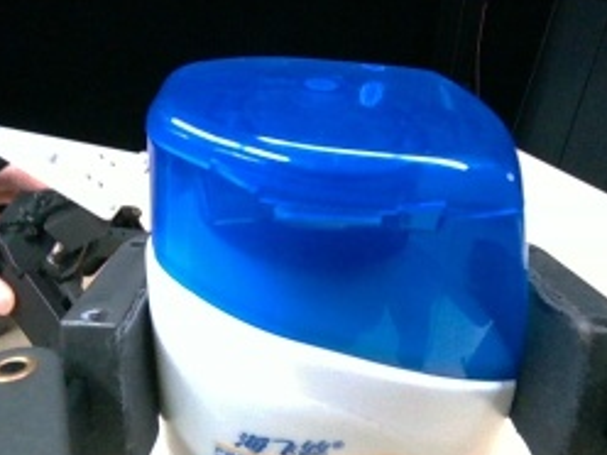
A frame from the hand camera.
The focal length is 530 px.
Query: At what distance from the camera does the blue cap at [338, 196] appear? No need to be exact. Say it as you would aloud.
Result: six centimetres
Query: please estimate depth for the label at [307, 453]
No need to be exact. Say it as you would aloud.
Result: seven centimetres
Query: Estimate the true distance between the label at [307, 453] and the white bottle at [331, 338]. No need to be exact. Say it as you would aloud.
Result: two centimetres
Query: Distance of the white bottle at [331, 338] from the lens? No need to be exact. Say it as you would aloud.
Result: seven centimetres
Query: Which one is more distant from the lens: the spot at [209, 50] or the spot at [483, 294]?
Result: the spot at [209, 50]
